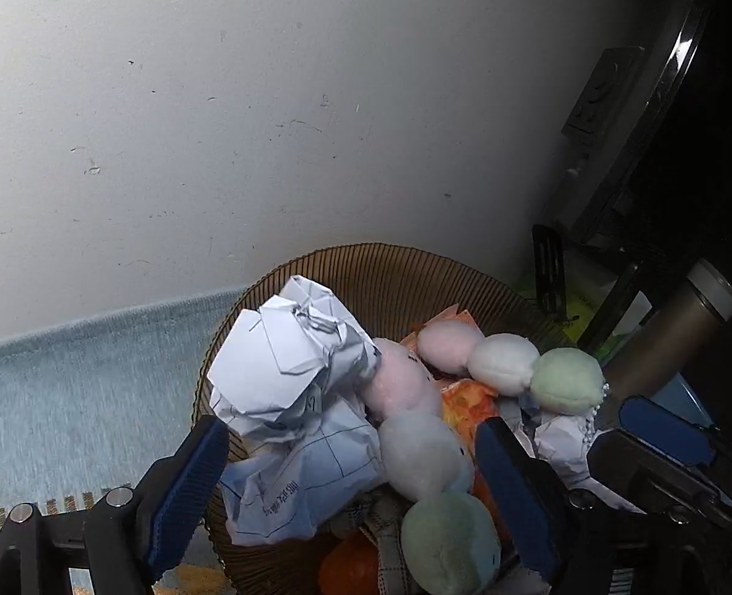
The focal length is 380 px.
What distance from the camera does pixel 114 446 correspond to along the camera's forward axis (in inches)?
5.84

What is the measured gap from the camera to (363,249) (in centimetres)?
23.6

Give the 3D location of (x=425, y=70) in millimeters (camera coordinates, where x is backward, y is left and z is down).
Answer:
(-171, -32, -119)

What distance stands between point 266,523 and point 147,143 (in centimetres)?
14.5

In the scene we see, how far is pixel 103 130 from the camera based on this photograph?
10.9 centimetres

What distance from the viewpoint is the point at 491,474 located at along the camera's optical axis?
91 millimetres

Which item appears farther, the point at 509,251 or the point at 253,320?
the point at 509,251

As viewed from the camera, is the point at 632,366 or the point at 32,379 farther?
the point at 632,366

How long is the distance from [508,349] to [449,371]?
3.6 centimetres

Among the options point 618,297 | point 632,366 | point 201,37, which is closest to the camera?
point 201,37

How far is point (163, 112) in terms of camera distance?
0.394 ft

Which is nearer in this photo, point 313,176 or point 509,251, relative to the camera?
point 313,176

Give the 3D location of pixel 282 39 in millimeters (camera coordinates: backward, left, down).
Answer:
(-125, 32, -105)

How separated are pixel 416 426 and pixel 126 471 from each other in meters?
0.141

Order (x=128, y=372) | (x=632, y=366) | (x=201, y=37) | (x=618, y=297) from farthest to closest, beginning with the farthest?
(x=632, y=366)
(x=618, y=297)
(x=128, y=372)
(x=201, y=37)

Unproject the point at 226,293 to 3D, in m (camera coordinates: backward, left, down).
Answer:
(-0.207, 0.080, -0.003)

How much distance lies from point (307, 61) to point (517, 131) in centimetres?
17.2

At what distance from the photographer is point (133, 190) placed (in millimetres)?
134

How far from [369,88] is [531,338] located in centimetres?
20.5

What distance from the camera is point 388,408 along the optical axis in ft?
0.436

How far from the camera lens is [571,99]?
0.245 metres

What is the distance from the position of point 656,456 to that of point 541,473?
2.08 inches

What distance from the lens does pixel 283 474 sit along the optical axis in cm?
10.5
